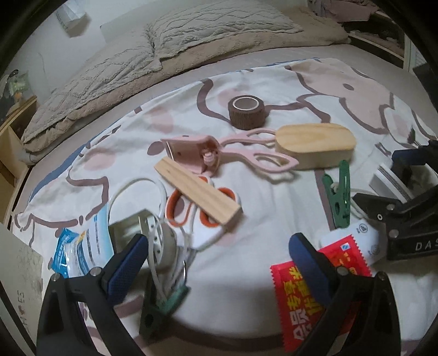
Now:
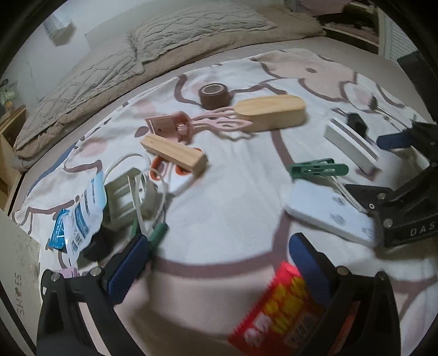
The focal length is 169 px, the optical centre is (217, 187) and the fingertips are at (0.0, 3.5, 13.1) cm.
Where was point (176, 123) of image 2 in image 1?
[201, 149]
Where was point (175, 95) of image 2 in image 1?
[198, 105]
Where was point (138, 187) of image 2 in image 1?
[153, 235]
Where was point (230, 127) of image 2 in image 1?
[270, 163]
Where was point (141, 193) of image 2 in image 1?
[156, 243]
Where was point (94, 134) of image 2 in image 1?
[100, 144]
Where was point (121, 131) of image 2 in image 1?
[132, 144]
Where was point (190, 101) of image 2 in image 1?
[216, 115]
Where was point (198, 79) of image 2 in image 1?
[226, 86]
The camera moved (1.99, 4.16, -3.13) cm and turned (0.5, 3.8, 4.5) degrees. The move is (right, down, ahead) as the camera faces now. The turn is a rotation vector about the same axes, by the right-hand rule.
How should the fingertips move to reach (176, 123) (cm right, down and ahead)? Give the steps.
Match in image 1: (201, 149)
Lens distortion: too large to triangulate
Depth by eye ~ 17.6 cm
Right of the camera ~ -4.6 cm
Down from the camera ~ -7.2 cm
Offset = (right, down, depth) - fingertips = (-4.6, -7.2, 17.6) - (0.0, 3.5, 13.1) = (-4.6, -10.7, 4.5) cm
Between the fingers? no
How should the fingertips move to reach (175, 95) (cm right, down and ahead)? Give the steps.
Match in image 1: (198, 105)
Lens distortion: too large to triangulate
Depth by eye ~ 23.3 cm
Right of the camera ~ -6.6 cm
Down from the camera ~ -14.6 cm
Offset = (right, down, depth) - fingertips = (-6.6, -14.6, 23.3) - (0.0, 3.5, 13.1) = (-6.6, -18.1, 10.2) cm
Between the fingers? no
